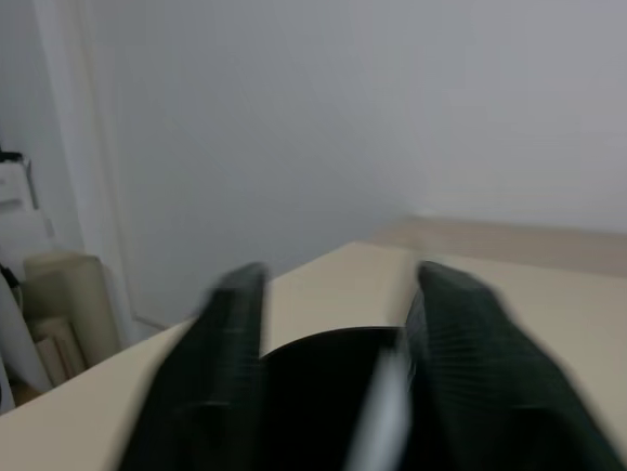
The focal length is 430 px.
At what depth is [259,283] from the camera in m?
0.088

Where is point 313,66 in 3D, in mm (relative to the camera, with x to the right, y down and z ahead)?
(0, -320, 809)

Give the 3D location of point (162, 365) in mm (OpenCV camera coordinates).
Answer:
(-25, 22, 70)

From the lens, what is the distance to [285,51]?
0.828 metres

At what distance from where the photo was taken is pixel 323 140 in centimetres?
83.7

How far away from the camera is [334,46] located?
78.4 centimetres

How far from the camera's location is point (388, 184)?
0.802m

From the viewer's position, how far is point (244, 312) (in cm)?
7.7

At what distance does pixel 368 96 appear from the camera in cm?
77.7

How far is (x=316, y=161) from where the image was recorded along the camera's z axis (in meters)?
0.857

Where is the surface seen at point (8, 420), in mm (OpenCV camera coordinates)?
(-212, 129, 287)

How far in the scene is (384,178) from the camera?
0.801m

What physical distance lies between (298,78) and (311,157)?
0.504 ft

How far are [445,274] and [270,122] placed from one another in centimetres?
84.2
